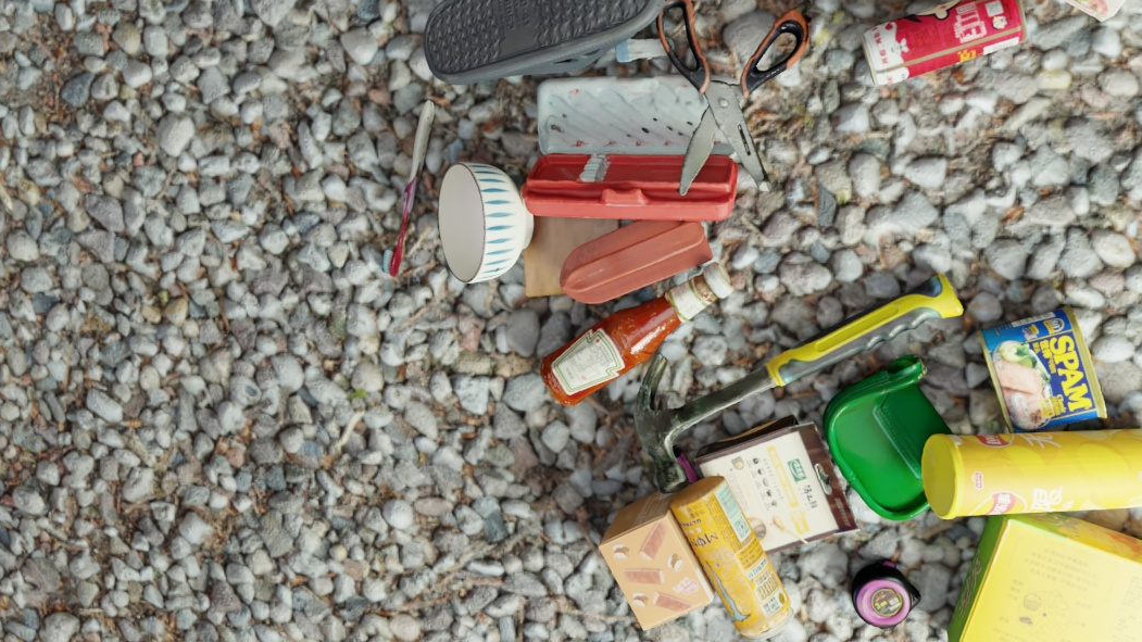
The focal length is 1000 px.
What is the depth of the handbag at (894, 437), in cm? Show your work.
Opposite edges: (864, 378), (920, 513)
True span ≈ 13.5 cm
Apparent span = √((920 - 864)² + (513 - 378)²) = 146 px
Depth = focal length · true span / apparent span = 1000 · 13.5 / 146 = 92.5 cm
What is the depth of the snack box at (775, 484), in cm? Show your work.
Opposite edges: (750, 429), (795, 545)
True span ≈ 12.0 cm
Apparent span = √((795 - 750)² + (545 - 429)²) = 124 px
Depth = focal length · true span / apparent span = 1000 · 12.0 / 124 = 96.8 cm
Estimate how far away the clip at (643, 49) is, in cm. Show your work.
Opposite edges: (615, 53), (662, 45)
True span ≈ 4.6 cm
Apparent span = √((662 - 615)² + (53 - 45)²) = 48 px
Depth = focal length · true span / apparent span = 1000 · 4.6 / 48 = 95.8 cm
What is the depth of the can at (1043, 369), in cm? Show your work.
Opposite edges: (1029, 317), (1060, 425)
True span ≈ 10.1 cm
Apparent span = √((1060 - 1029)² + (425 - 317)²) = 112 px
Depth = focal length · true span / apparent span = 1000 · 10.1 / 112 = 90.2 cm
